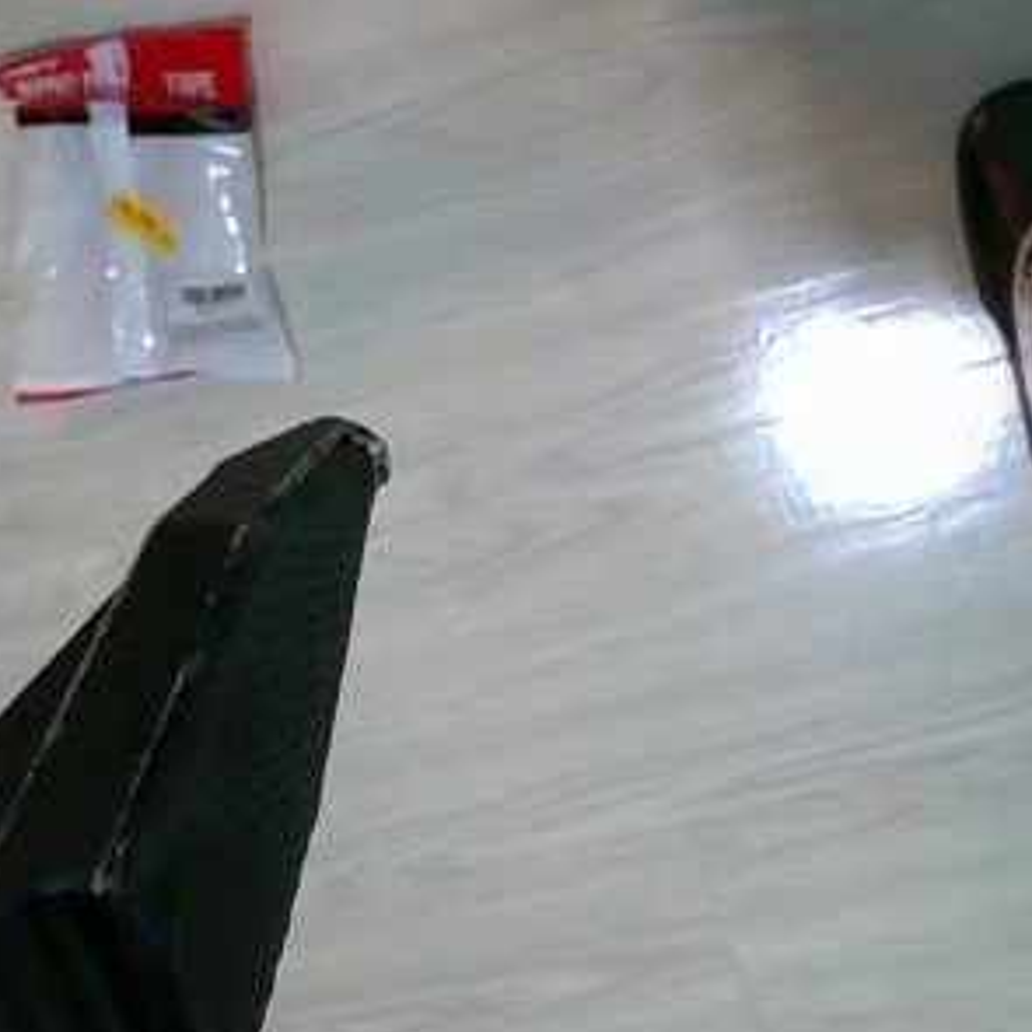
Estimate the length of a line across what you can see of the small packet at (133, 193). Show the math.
Physical size ≈ 15.6 cm
Edge pixels: (116, 33), (154, 377)
Size in the image = √((154 − 116)² + (377 − 33)²) = 346 px
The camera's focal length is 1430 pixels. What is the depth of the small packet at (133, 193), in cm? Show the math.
Depth = focal length × physical size / size in the image = 1430 × 15.6 / 346 = 64.5 cm
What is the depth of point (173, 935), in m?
0.071
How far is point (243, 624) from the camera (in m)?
0.080
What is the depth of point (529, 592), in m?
0.679
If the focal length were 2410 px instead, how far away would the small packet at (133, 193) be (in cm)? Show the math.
Depth = focal length × physical size / size in the image = 2410 × 15.6 / 346 = 108.7 cm
